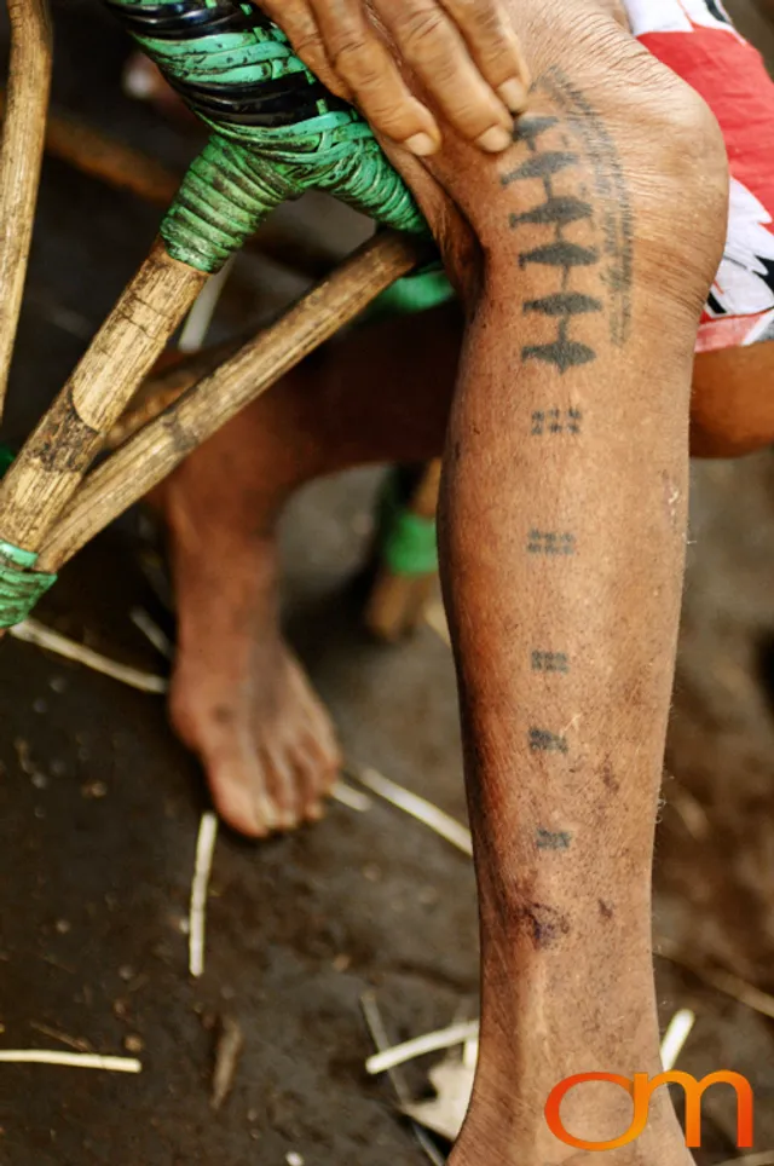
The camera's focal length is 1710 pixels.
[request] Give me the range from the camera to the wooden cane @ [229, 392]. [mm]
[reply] Estimated at 666 mm.
